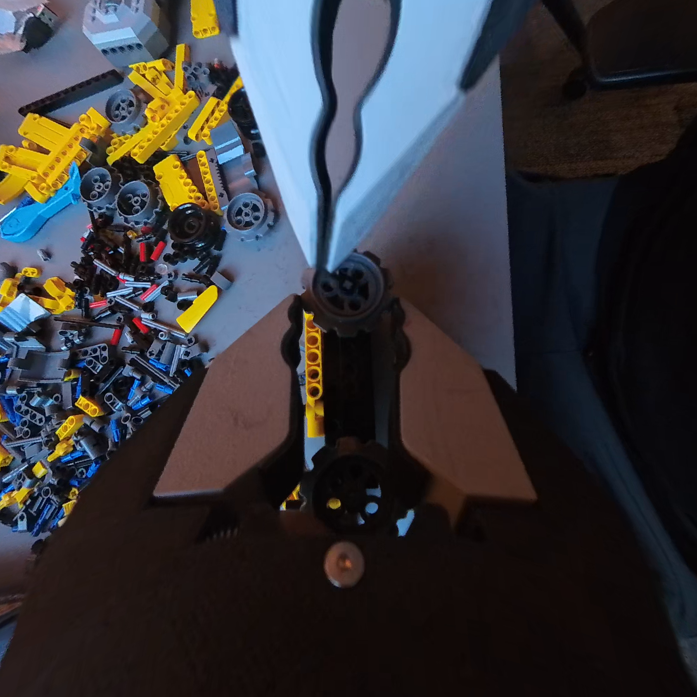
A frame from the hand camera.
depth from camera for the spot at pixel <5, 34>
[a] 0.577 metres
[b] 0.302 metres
b
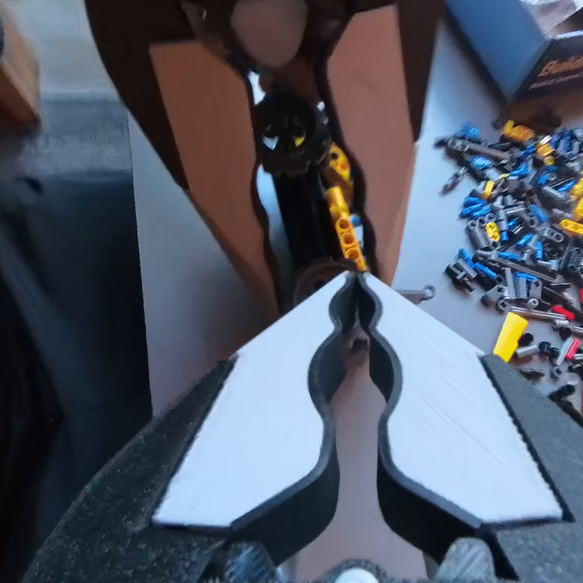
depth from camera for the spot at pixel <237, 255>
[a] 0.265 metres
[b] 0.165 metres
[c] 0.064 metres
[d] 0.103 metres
b
